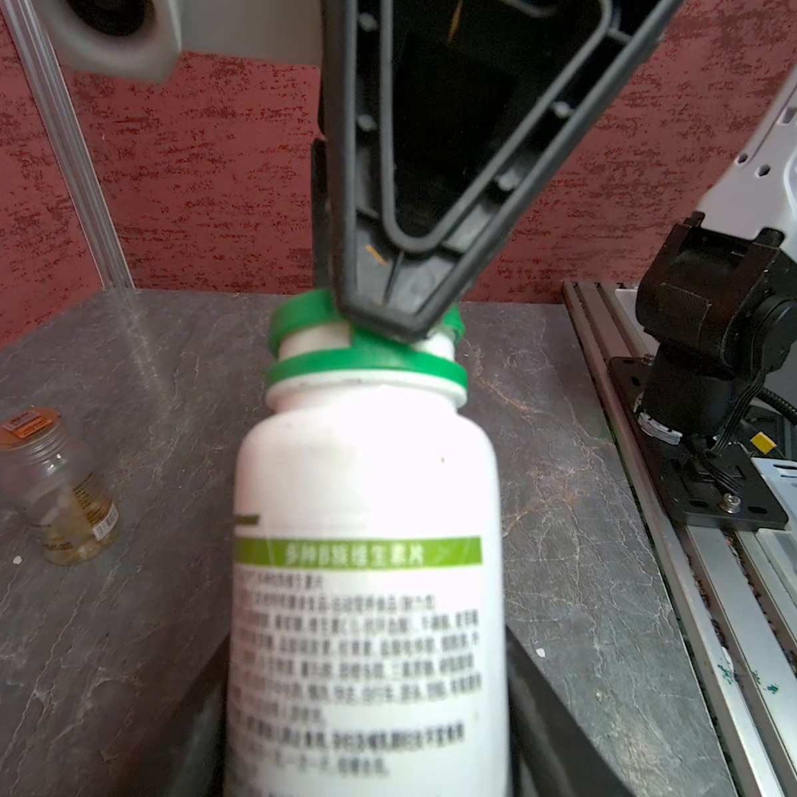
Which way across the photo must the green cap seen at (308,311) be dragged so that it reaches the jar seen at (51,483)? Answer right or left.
Left.

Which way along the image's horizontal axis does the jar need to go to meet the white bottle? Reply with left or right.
Right.

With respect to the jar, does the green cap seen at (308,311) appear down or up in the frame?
Up.

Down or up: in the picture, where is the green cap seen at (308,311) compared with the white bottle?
Up.

